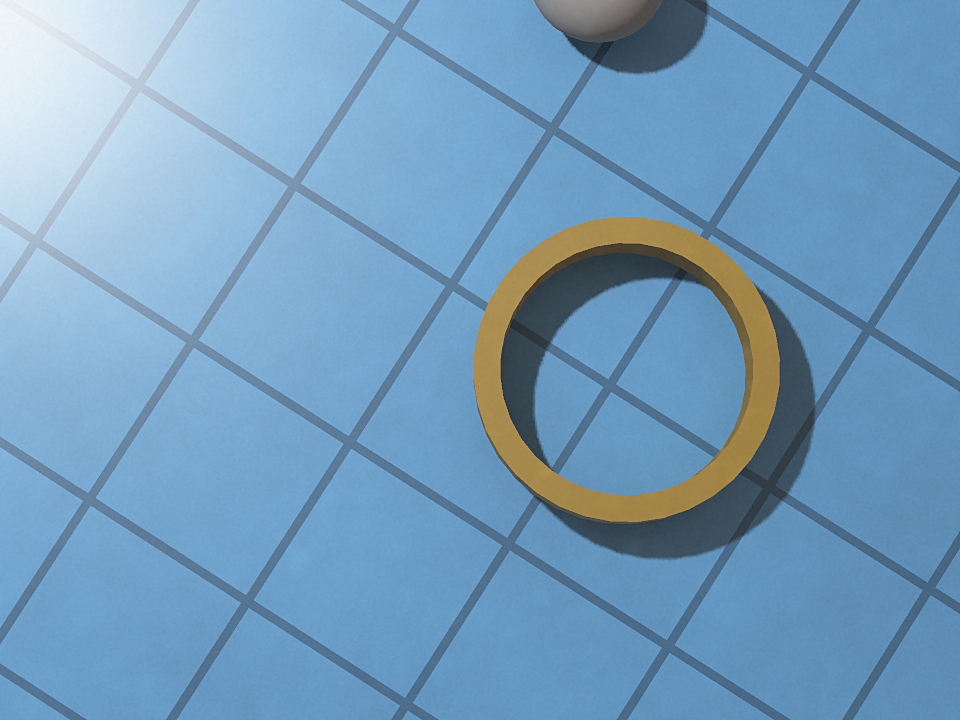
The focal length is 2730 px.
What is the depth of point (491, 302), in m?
0.820
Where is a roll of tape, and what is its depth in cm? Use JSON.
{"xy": [693, 262], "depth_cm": 82.1}
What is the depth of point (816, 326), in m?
0.843
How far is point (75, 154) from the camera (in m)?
0.848
